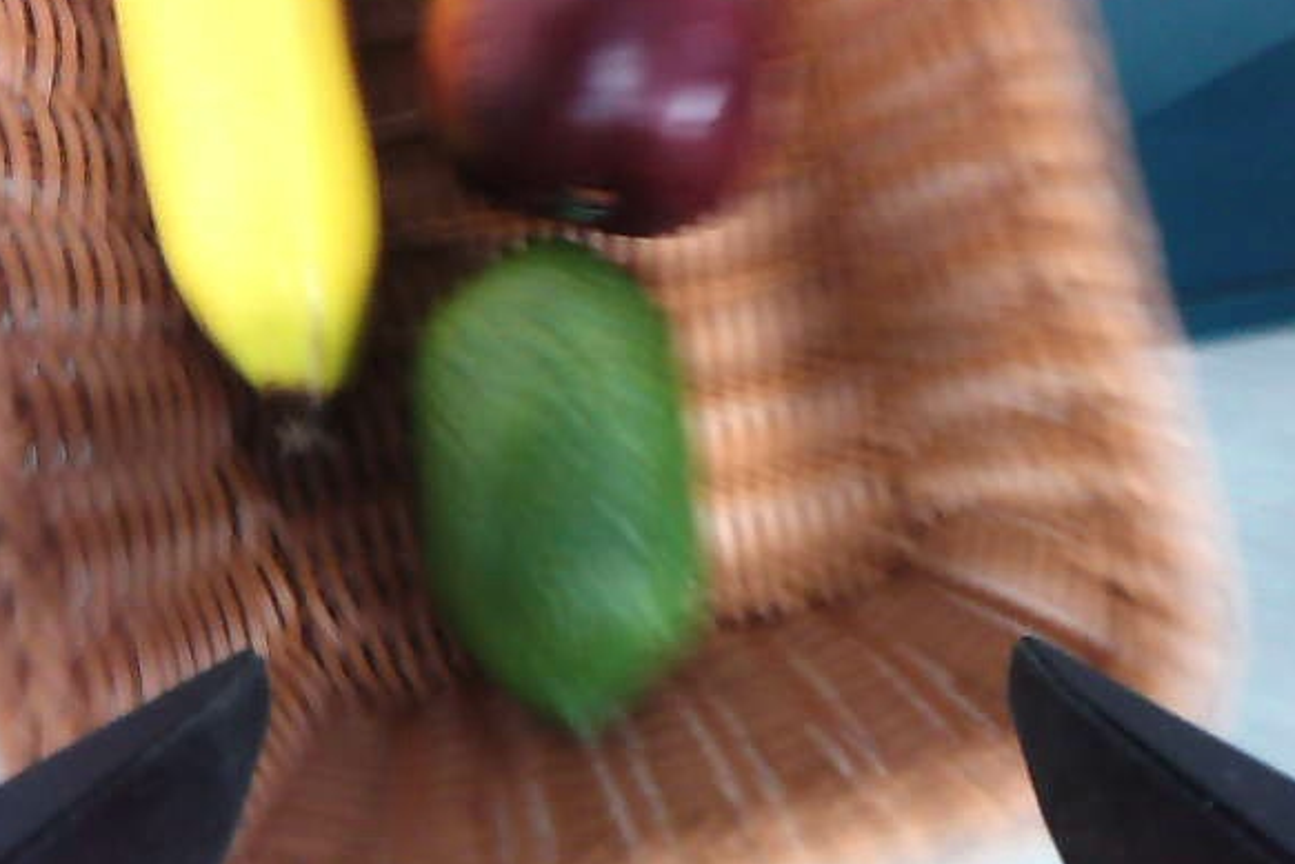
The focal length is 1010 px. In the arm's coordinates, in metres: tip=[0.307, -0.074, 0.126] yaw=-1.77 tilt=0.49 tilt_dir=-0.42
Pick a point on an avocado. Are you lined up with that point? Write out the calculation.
Avocado: pixel (558, 483)
Spot straight below the gripper: (619, 642)
Offset right in the image ≈ -0.010 m
Offset up in the image ≈ 0.026 m
Image right, in the arm's axes = (cos(yaw), sin(yaw)) = (cos(-1.77), sin(-1.77)) = (-0.198, -0.980)
Image up, in the arm's axes = (-sin(yaw), cos(yaw)) = (0.980, -0.198)
Move = offset right × image right + offset up × image up = -0.010 × (-0.198, -0.980) + 0.026 × (0.980, -0.198) = (0.027, 0.005) m
New position = tip + move = (0.307, -0.074) + (0.027, 0.005) = (0.334, -0.069) m
Length of the move = √(0.027² + 0.005²) = 0.027 m
Lined up (within 0.02 m)? 0.027 ≥ 0.02, so no
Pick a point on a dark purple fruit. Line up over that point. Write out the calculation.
Dark purple fruit: pixel (594, 52)
Spot straight below the gripper: (619, 642)
Offset right in the image ≈ -0.005 m
Offset up in the image ≈ 0.096 m
Image right, in the arm's axes = (cos(yaw), sin(yaw)) = (cos(-1.77), sin(-1.77)) = (-0.198, -0.980)
Image up, in the arm's axes = (-sin(yaw), cos(yaw)) = (0.980, -0.198)
Move = offset right × image right + offset up × image up = -0.005 × (-0.198, -0.980) + 0.096 × (0.980, -0.198) = (0.095, -0.014) m
New position = tip + move = (0.307, -0.074) + (0.095, -0.014) = (0.402, -0.088) m
Length of the move = √(0.095² + (-0.014)²) = 0.096 m
Already lined up (within 0.02 m)? 0.096 ≥ 0.02, so no
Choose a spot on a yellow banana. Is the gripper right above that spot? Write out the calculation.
Yellow banana: pixel (249, 121)
Spot straight below the gripper: (619, 642)
Offset right in the image ≈ -0.062 m
Offset up in the image ≈ 0.089 m
Image right, in the arm's axes = (cos(yaw), sin(yaw)) = (cos(-1.77), sin(-1.77)) = (-0.198, -0.980)
Image up, in the arm's axes = (-sin(yaw), cos(yaw)) = (0.980, -0.198)
Move = offset right × image right + offset up × image up = -0.062 × (-0.198, -0.980) + 0.089 × (0.980, -0.198) = (0.099, 0.043) m
New position = tip + move = (0.307, -0.074) + (0.099, 0.043) = (0.406, -0.031) m
Length of the move = √(0.099² + 0.043²) = 0.108 m
Lined up (within 0.02 m)? 0.108 ≥ 0.02, so no
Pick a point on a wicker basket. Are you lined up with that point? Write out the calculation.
Wicker basket: pixel (916, 343)
Spot straight below the gripper: (619, 642)
Offset right in the image ≈ 0.063 m
Offset up in the image ≈ 0.057 m
Image right, in the arm's axes = (cos(yaw), sin(yaw)) = (cos(-1.77), sin(-1.77)) = (-0.198, -0.980)
Image up, in the arm's axes = (-sin(yaw), cos(yaw)) = (0.980, -0.198)
Move = offset right × image right + offset up × image up = 0.063 × (-0.198, -0.980) + 0.057 × (0.980, -0.198) = (0.043, -0.073) m
New position = tip + move = (0.307, -0.074) + (0.043, -0.073) = (0.350, -0.147) m
Length of the move = √(0.043² + (-0.073)²) = 0.085 m
Lined up (within 0.02 m)? 0.085 ≥ 0.02, so no
